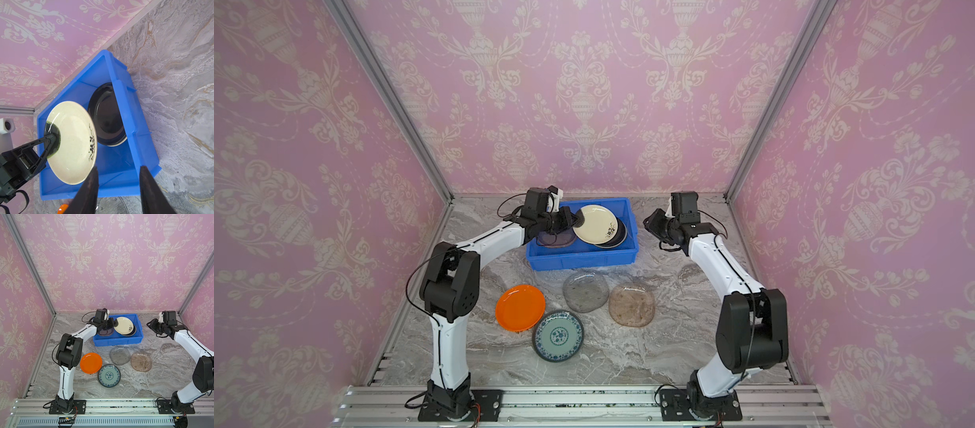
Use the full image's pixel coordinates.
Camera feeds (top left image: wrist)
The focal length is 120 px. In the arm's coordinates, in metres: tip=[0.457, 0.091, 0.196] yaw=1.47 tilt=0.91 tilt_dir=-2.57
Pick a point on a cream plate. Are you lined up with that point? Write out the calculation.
Cream plate: pixel (73, 142)
Going straight down, the gripper lands at: (175, 146)
Gap right in the picture ≈ -0.174 m
Gap up in the picture ≈ 0.007 m
Picture right, in the arm's axes = (cos(yaw), sin(yaw)) = (cos(1.47), sin(1.47)) = (0.101, 0.995)
Picture up, in the arm's axes = (-sin(yaw), cos(yaw)) = (-0.995, 0.101)
Move = gap right · picture right + gap up · picture up = -0.174 · (0.101, 0.995) + 0.007 · (-0.995, 0.101) = (-0.025, -0.172) m
Target = tip + move = (0.457, 0.091) + (-0.025, -0.172) = (0.432, -0.081) m
Distance to move = √((-0.025)² + (-0.172)²) = 0.174 m
Lined up (within 0.02 m)? 0.174 ≥ 0.02, so no
